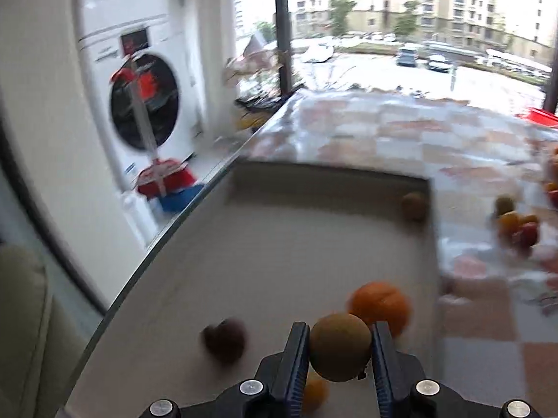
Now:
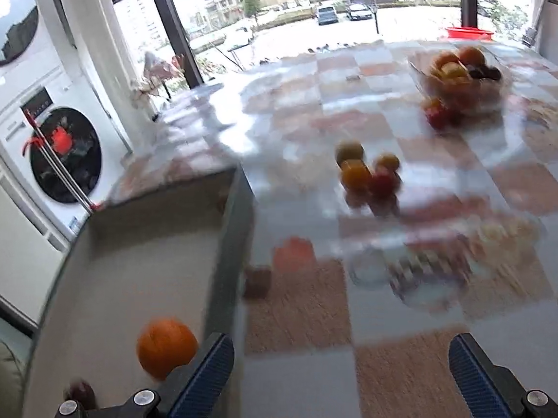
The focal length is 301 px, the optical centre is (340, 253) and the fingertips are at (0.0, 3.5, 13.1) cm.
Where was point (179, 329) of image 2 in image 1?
[406, 296]
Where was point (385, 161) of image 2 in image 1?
[532, 219]
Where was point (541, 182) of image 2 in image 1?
out of view
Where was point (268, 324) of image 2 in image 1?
[460, 314]
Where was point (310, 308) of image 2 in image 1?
[487, 310]
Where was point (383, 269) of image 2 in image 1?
[533, 295]
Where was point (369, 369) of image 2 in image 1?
[529, 358]
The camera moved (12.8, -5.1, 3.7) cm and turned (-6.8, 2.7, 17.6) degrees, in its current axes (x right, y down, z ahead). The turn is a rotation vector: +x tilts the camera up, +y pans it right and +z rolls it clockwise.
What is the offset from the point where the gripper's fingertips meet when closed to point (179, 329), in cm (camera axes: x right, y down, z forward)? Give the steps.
Match in image 1: (406, 296)
Lens distortion: too large to triangulate
Depth by eye ≈ 15.2 cm
Right of the camera ≈ -9.3 cm
Down from the camera ≈ 4.4 cm
From the fingertips = (right, down, depth) - fingertips = (-9.3, 4.4, 15.2) - (0.0, 3.5, 13.1) = (-9.3, 0.9, 2.1) cm
Between the fingers? no
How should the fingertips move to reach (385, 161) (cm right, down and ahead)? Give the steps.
Match in image 1: (532, 219)
Lens distortion: too large to triangulate
Depth by eye ≈ 23.0 cm
Right of the camera ≈ 3.5 cm
Down from the camera ≈ -7.3 cm
From the fingertips = (right, down, depth) - fingertips = (3.5, -7.3, 23.0) - (0.0, 3.5, 13.1) = (3.5, -10.8, 9.9) cm
Between the fingers? no
